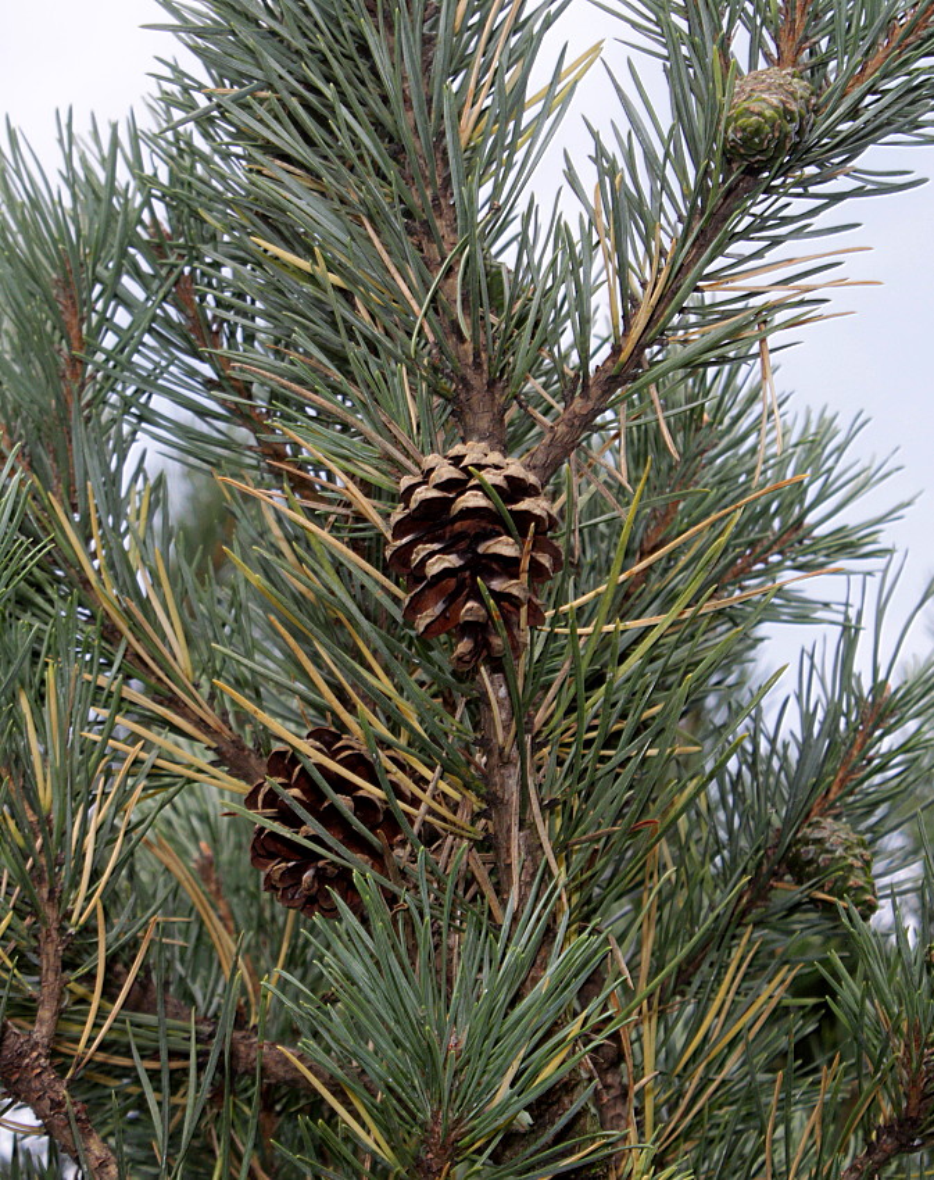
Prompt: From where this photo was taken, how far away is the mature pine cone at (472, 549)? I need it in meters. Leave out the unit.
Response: 0.416

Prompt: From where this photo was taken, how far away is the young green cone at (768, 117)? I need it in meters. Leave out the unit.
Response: 0.416

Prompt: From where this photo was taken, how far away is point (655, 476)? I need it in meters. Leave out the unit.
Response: 0.579

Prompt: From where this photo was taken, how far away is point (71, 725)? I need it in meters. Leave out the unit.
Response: 0.458

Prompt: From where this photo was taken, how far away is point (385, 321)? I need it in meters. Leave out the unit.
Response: 0.463

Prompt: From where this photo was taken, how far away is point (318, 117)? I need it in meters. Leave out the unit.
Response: 0.514

